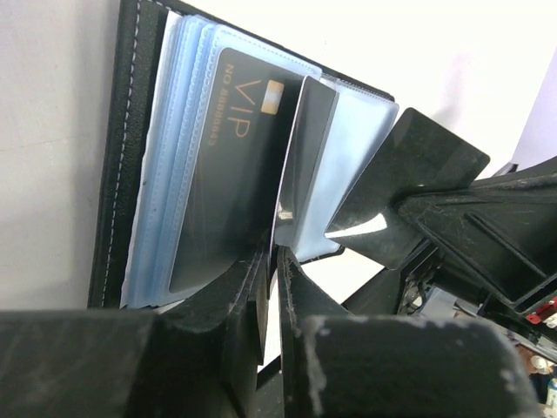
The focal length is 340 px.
**Question:** If the image is split into two equal columns numbered 0 and 1 from the left, which holds the black cover at <142, 16>, column 0 or column 1?
A) column 0
B) column 1
**Answer:** A

**Question:** In photo terms, if a rope tied to the black cover at <142, 16> is pulled leftwards, does the black cover at <142, 16> move away from the centre or toward the centre?
A) away from the centre
B) toward the centre
**Answer:** A

